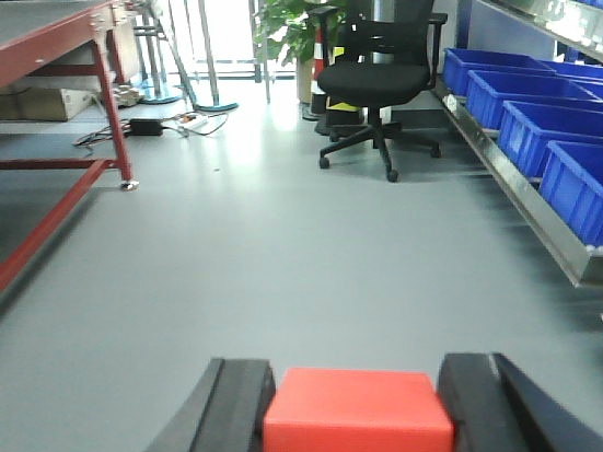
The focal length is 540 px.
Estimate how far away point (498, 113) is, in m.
2.076
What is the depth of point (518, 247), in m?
2.060
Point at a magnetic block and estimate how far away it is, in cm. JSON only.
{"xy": [358, 440], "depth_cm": 9.0}
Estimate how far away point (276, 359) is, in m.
1.564
